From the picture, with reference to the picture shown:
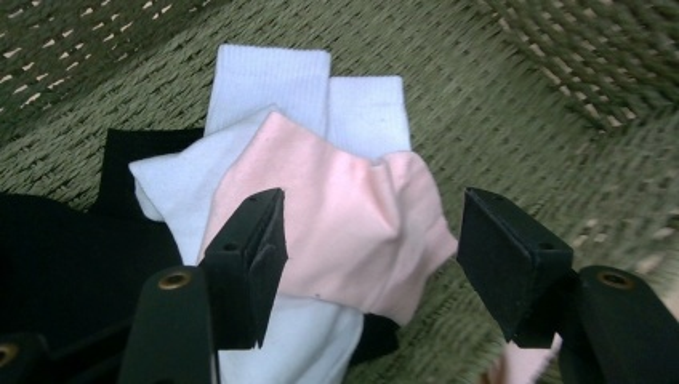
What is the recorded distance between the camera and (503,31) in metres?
0.254

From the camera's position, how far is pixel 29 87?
18.7cm

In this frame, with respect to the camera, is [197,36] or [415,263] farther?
[197,36]

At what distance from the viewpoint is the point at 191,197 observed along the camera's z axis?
177 mm

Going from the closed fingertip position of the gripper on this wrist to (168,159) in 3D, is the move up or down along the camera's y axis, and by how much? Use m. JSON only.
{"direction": "up", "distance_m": 0.024}

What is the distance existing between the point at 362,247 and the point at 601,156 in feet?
0.551

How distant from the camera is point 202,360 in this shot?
4.9 cm

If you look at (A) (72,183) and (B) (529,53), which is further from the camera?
(B) (529,53)

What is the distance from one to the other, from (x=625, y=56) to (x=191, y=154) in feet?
0.832

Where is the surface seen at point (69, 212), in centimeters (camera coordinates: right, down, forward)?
(-13.1, 1.0, 16.7)

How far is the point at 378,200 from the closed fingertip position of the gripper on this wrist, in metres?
0.069

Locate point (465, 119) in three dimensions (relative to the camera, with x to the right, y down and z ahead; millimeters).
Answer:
(86, -50, 237)

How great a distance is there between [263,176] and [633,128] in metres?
0.224

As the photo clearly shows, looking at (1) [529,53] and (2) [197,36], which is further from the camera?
(1) [529,53]

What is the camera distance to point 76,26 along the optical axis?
18.0 cm

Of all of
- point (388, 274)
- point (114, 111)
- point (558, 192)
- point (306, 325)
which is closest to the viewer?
point (306, 325)

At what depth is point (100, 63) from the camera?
20.5cm

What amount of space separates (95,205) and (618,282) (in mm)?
221

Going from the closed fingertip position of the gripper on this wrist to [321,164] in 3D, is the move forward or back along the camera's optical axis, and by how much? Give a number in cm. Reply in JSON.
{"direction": "forward", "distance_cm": 6.5}

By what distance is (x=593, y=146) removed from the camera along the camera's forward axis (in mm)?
241

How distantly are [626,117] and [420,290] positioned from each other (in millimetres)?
179

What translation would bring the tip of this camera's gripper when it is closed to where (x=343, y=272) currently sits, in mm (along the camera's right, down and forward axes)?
(-8, 33, 59)

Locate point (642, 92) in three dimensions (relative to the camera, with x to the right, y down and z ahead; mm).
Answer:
(183, -61, 209)

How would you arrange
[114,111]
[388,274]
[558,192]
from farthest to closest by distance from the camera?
[558,192]
[114,111]
[388,274]

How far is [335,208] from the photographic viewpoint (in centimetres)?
17.7

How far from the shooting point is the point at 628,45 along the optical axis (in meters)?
0.199

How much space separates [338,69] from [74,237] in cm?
17.7
